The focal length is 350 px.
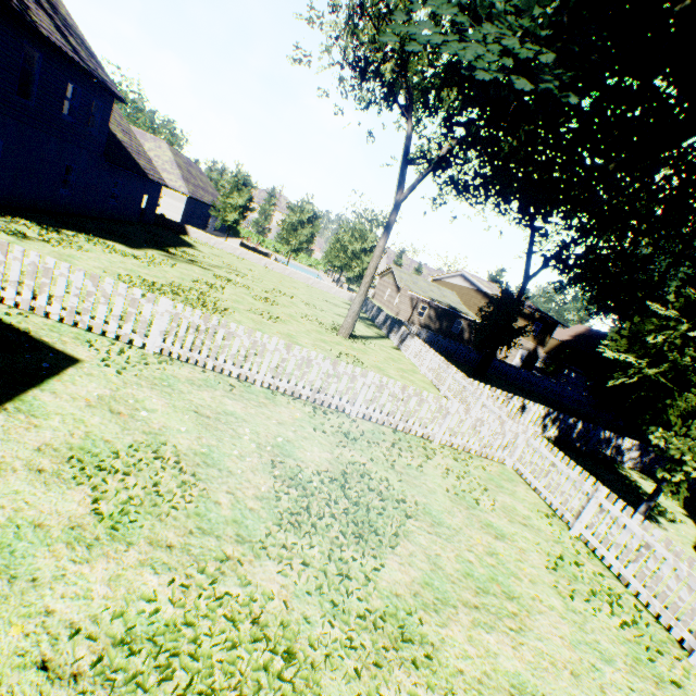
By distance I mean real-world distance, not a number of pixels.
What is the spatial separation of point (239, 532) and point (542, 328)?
48.0 metres

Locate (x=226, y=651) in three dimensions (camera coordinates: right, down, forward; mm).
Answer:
(-1068, 2677, 3064)

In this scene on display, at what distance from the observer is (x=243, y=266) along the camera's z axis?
27859 millimetres

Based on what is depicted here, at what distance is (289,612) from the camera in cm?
362

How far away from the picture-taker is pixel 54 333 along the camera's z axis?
22.7 ft

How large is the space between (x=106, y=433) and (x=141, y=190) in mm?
28084

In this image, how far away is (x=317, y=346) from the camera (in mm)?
14086

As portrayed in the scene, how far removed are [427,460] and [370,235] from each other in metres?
31.7

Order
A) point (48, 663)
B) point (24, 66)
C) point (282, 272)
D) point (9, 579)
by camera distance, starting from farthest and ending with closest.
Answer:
point (282, 272)
point (24, 66)
point (9, 579)
point (48, 663)

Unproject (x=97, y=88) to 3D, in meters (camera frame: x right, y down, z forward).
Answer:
(-12.98, -13.43, 18.02)

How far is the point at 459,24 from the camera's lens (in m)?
11.9

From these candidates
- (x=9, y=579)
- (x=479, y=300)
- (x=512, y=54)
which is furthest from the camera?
(x=479, y=300)

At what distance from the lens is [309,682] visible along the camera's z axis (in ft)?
10.2

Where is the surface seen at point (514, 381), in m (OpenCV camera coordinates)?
(13.73, 2.73, 28.62)

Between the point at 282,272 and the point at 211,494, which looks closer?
the point at 211,494

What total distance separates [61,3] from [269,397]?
993 inches

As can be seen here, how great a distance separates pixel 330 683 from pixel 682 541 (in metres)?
12.4

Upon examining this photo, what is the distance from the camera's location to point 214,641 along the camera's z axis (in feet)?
10.2

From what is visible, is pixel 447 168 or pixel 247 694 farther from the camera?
pixel 447 168

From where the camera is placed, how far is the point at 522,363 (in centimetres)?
4541

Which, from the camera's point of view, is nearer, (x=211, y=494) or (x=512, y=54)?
(x=211, y=494)

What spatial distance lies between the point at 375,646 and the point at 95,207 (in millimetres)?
26670

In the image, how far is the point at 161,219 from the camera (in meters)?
32.2
